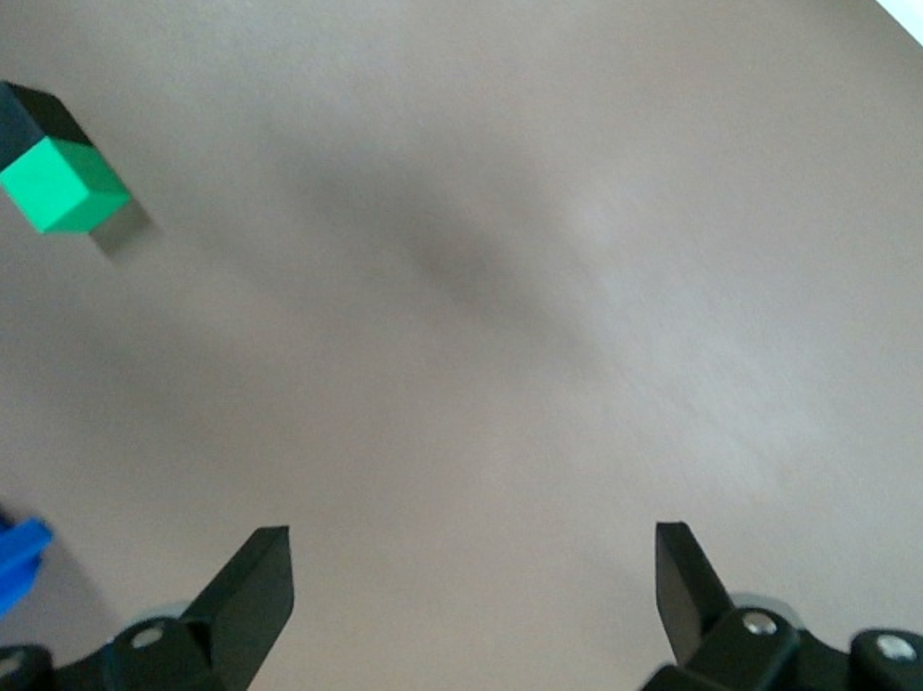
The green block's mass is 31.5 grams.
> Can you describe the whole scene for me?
A plain greyish-beige surface fills most of the view, with soft shadows and light patches across it. A green block and a dark block sit together at the upper left, and part of a bright blue object shows at the lower left. Two black gripper fingers reach in from the bottom corners.
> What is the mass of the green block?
The green block has a mass of 31.5 grams.
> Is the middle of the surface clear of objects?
Yes, it's clear.
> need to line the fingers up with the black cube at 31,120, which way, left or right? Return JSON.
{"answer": "left"}
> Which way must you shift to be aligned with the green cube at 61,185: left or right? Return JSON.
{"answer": "left"}
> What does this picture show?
It shows a mostly empty greyish-beige surface seen past two black gripper fingers, with a green block, a dark block and part of a blue object along the left side.
